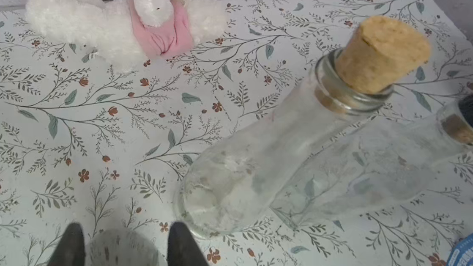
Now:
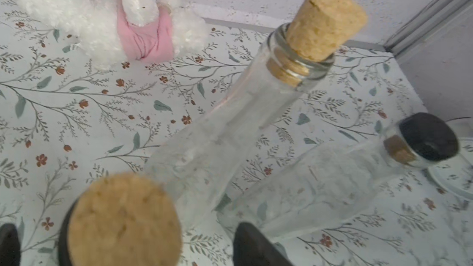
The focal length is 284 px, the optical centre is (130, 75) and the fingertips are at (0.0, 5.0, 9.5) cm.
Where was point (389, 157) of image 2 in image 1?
[449, 136]
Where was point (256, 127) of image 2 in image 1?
[306, 144]
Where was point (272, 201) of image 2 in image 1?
[319, 175]
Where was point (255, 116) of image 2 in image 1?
[306, 138]
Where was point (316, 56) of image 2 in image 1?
[374, 89]
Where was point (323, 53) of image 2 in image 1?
[382, 87]
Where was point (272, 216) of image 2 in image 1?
[321, 189]
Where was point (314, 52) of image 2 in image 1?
[372, 86]
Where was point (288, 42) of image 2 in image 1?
[340, 76]
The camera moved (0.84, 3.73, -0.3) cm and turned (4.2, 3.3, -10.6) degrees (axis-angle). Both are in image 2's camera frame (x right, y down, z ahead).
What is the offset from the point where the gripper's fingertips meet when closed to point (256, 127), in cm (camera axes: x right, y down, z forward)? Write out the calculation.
Same point in image 1: (306, 144)
Lens distortion: small
With the camera's turn undone = (306, 144) rotated by (-4.2, -3.3, 10.6) degrees = (271, 194)
Parallax in y = 194 - 127 = 67 px
Pixels from centre = 194 - 75 = 119 px
Depth = (focal length × move down - pixels from centre × move ahead) / parallax = (284 × 3.73 - 119 × (-0.3)) / 67 = (1059.32 - (-35.7)) / 67 = 1095.02 / 67 = 16.3 cm
Right of the camera ≈ 7.3 cm
Down from the camera ≈ 2.8 cm
Offset = (right, down, depth) - fingertips = (7.3, 2.8, 16.3) - (0.0, 5.0, 9.5) = (7.3, -2.2, 6.8) cm
Is that point where the fingertips would close? no
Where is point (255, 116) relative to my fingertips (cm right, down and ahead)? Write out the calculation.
Same point in image 1: (306, 138)
Lens distortion: small
With the camera's turn undone = (306, 138) rotated by (-4.2, -3.3, 10.6) degrees = (272, 188)
Parallax in y = 188 - 116 = 72 px
Pixels from centre = 188 - 75 = 113 px
Depth = (focal length × move down - pixels from centre × move ahead) / parallax = (284 × 3.73 - 113 × (-0.3)) / 72 = (1059.32 - (-33.9)) / 72 = 1093.22 / 72 = 15.2 cm
Right of the camera = (x - centre x) × depth / focal length = (255 - 130) × 15.2 / 284 = 6.7 cm
Down from the camera = (y - centre y) × depth / focal length = (116 - 75) × 15.2 / 284 = 2.2 cm
Offset = (right, down, depth) - fingertips = (6.7, 2.2, 15.2) - (0.0, 5.0, 9.5) = (6.7, -2.8, 5.7) cm
Is that point where the fingertips would close? no
